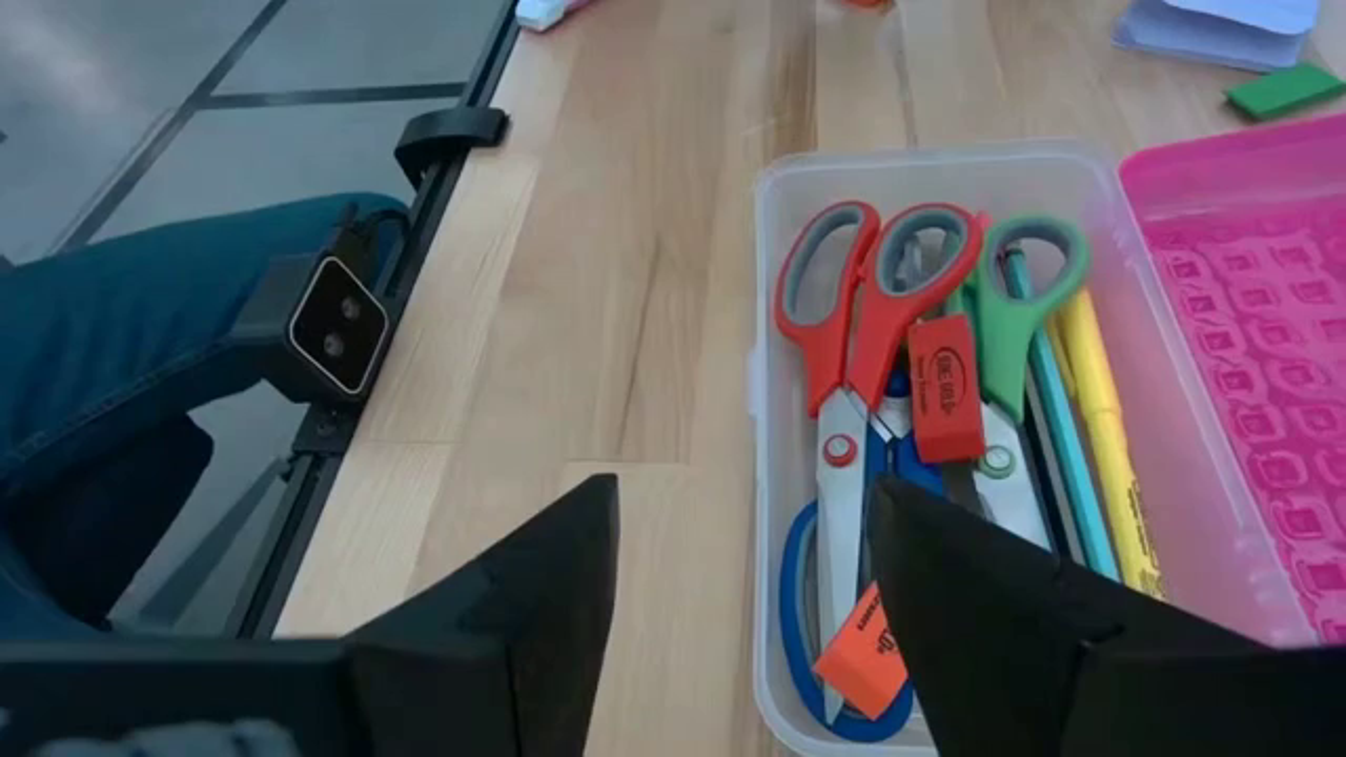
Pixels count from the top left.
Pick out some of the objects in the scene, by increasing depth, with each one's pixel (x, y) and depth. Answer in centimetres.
1. orange eraser: [863, 663]; 17.9 cm
2. clear plastic box: [1218, 560]; 18.0 cm
3. blue-handled scissors: [798, 604]; 20.0 cm
4. teal pencil: [1086, 507]; 20.8 cm
5. orange eraser: [947, 423]; 21.4 cm
6. yellow highlighter: [1098, 402]; 22.3 cm
7. green-handled scissors: [1004, 326]; 23.3 cm
8. red-handled scissors: [850, 354]; 24.1 cm
9. pink plastic basket: [1246, 232]; 26.3 cm
10. green eraser: [1273, 95]; 30.1 cm

